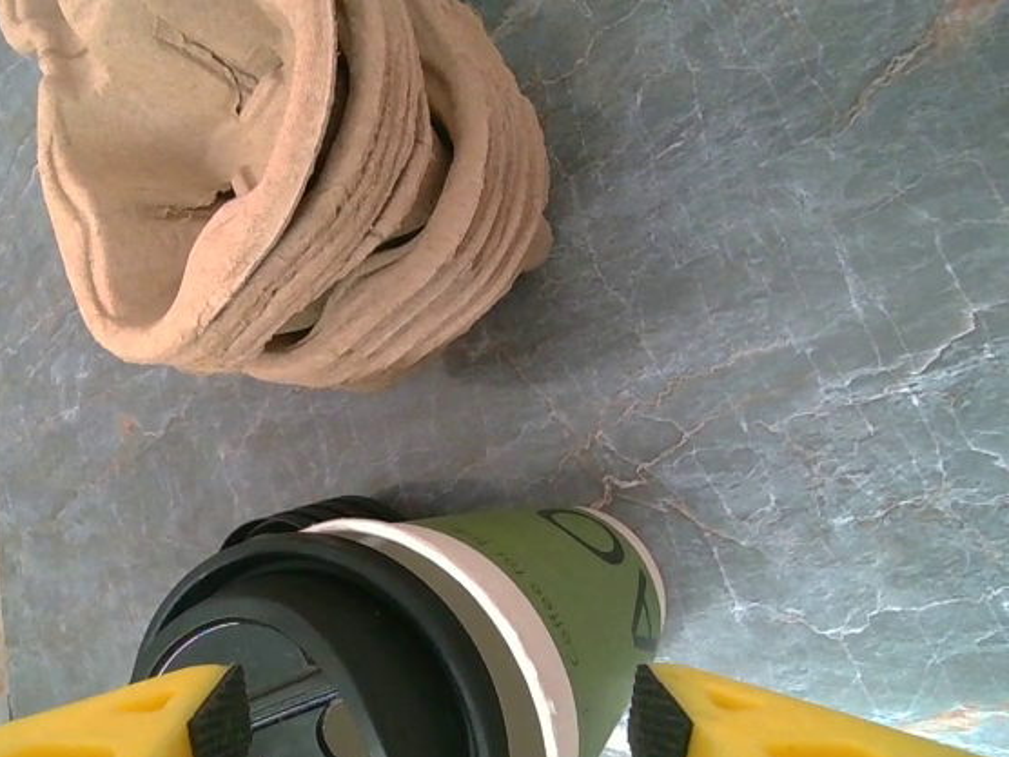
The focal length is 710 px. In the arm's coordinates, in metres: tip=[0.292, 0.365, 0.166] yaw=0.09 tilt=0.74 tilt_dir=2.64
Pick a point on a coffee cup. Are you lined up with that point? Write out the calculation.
Coffee cup: pixel (565, 589)
Where the gripper would land if it went straight down: (732, 521)
Offset right in the picture ≈ -0.019 m
Offset up in the picture ≈ -0.006 m
Picture right, in the arm's axes = (cos(yaw), sin(yaw)) = (cos(0.09), sin(0.09)) = (0.996, 0.090)
Picture up, in the arm's axes = (-sin(yaw), cos(yaw)) = (-0.090, 0.996)
Move = offset right * picture right + offset up * picture up = -0.019 * (0.996, 0.090) + (-0.006) * (-0.090, 0.996) = (-0.018, -0.008) m
New position = tip + move = (0.292, 0.365) + (-0.018, -0.008) = (0.274, 0.357) m
Distance to move = sqrt((-0.018)^2 + (-0.008)^2) = 0.01970 m
Lined up (within 0.02 m)? 0.01970 < 0.02, so yes
